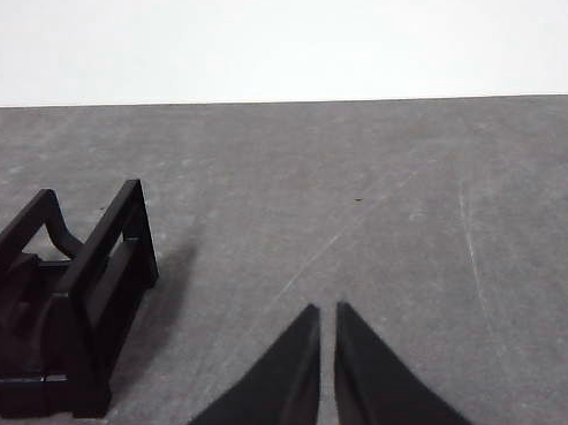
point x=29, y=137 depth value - 63.0 cm
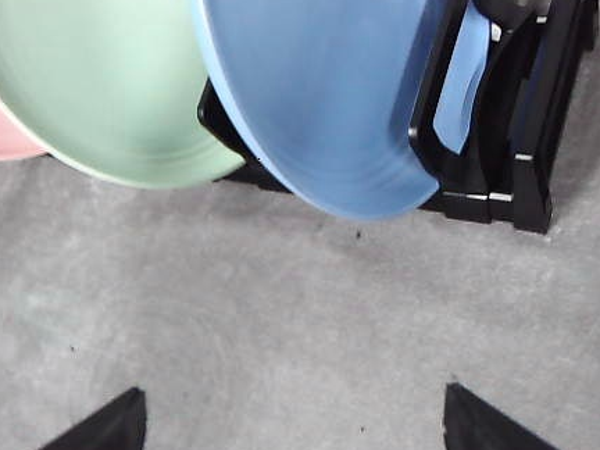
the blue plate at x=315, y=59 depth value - 28.1 cm
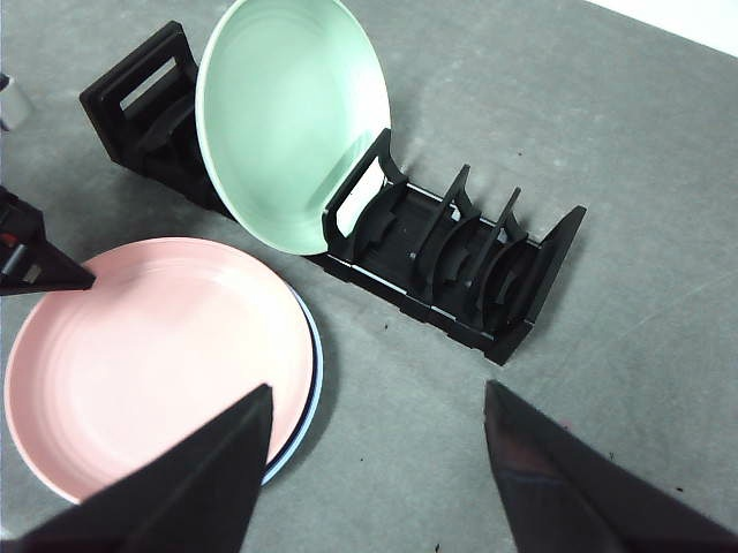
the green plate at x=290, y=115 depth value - 41.9 cm
